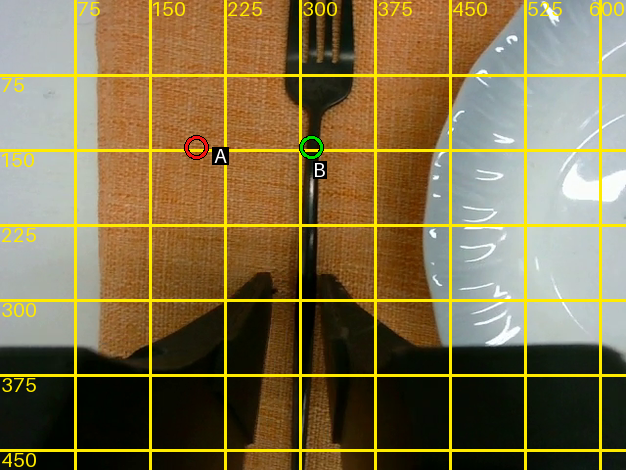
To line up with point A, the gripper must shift left.
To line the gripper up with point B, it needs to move 0.4 cm right.
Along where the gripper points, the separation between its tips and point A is 4.0 cm.
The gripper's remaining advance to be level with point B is 3.8 cm.
